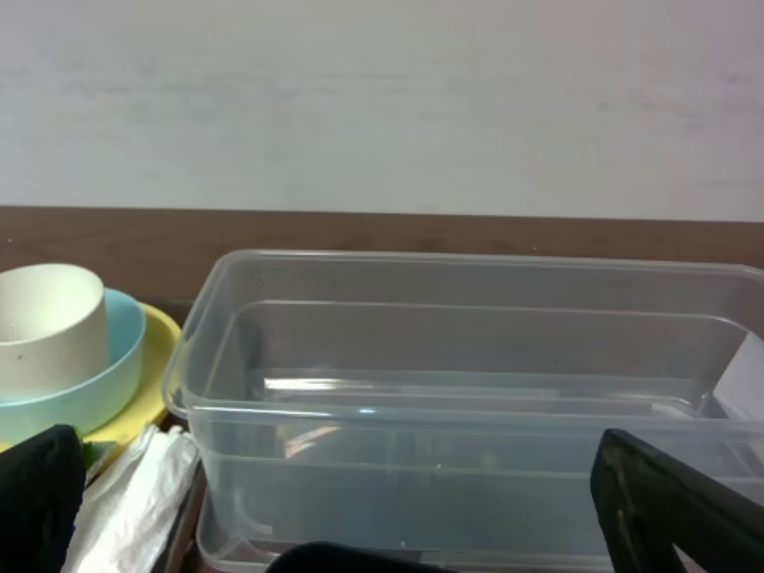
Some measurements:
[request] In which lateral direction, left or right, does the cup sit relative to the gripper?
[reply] left
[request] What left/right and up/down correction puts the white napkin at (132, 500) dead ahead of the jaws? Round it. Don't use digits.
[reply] left by ten centimetres, down by thirteen centimetres
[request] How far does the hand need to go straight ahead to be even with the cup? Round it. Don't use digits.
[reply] twenty centimetres
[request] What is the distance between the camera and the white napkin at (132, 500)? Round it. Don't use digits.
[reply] twenty-five centimetres
